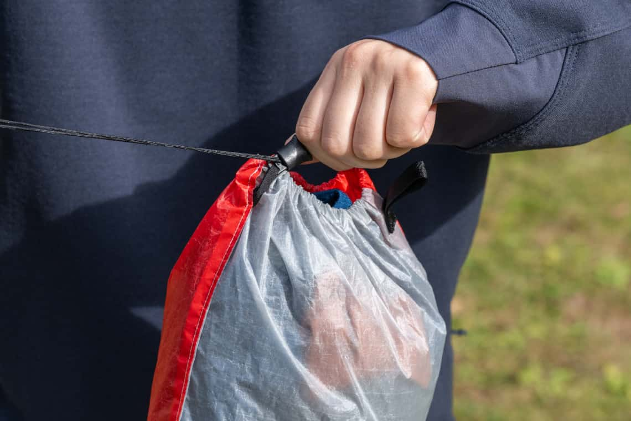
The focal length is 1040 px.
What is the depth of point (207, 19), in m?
0.622
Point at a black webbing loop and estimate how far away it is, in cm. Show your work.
Pixel: (402, 190)
Opposite edges: (386, 225), (422, 161)
Size in pixels = √((422 − 386)² + (225 − 161)²) = 73 px
Real size ≈ 4.1 cm
Depth = focal length × real size / size in pixels = 1040 × 4.1 / 73 = 58.4 cm
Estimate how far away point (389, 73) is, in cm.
53.0
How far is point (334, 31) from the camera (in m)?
0.627
